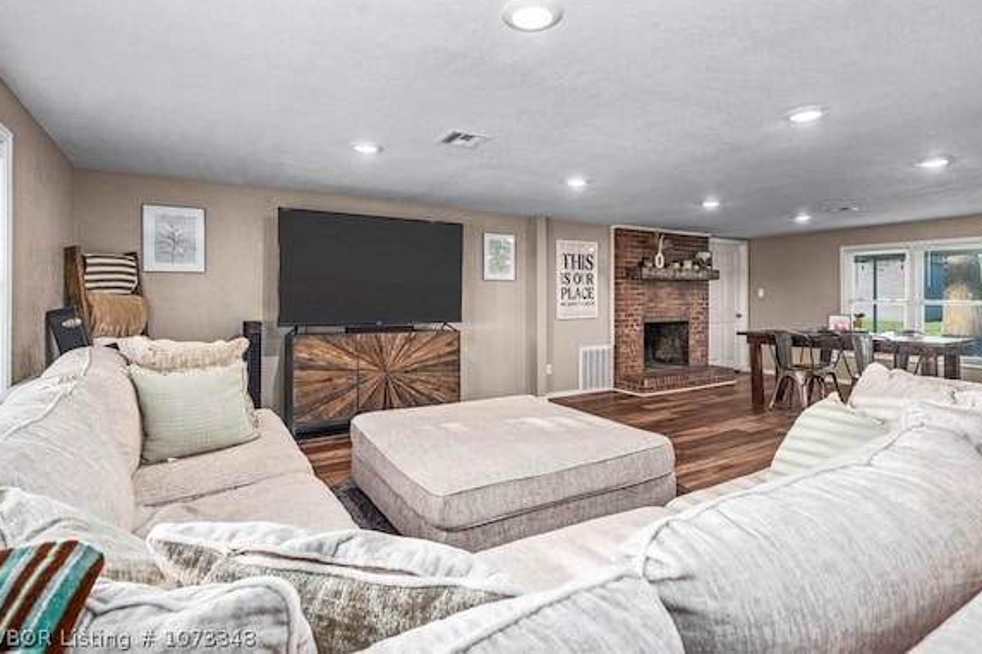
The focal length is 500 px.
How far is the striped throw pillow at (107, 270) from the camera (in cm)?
362.9
